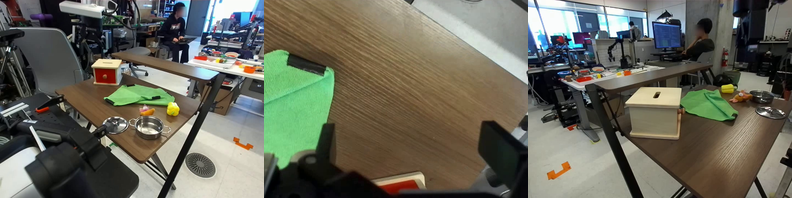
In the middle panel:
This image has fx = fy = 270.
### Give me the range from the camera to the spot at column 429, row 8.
1095 mm

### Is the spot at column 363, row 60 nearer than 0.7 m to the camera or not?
Yes

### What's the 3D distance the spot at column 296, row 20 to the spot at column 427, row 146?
279 mm

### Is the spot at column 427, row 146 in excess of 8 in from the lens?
Yes

